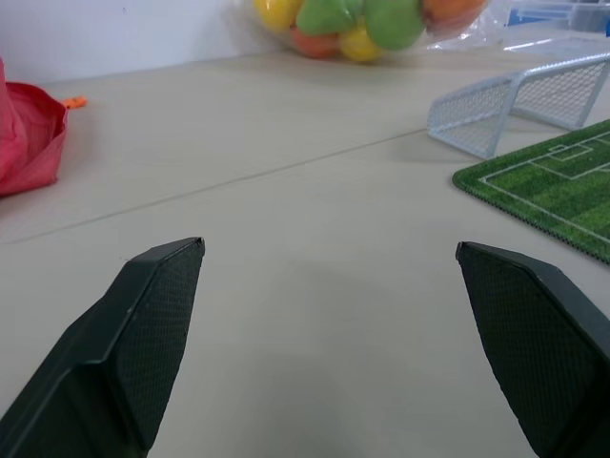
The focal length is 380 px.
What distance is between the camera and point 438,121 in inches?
11.74

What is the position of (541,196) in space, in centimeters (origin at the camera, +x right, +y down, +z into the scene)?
(13.5, -1.9, 21.2)

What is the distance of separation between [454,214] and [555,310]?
0.150m

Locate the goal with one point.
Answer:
(515, 100)

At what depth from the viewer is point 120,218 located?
0.717ft

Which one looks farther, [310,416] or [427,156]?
[427,156]

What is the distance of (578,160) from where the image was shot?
0.249m

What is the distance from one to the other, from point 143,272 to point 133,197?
7.31 inches

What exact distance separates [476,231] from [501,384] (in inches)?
5.03

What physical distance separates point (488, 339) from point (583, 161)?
0.228 metres

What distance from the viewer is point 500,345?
0.080 metres

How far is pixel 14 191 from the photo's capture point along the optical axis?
0.800 feet

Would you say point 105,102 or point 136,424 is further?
point 105,102

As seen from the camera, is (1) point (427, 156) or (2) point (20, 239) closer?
(2) point (20, 239)

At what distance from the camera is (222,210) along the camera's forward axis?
22.0 cm

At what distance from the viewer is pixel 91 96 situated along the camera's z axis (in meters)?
0.445

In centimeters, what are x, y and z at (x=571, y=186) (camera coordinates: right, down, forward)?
(15.8, -2.5, 22.0)

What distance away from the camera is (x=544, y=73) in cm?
23.6
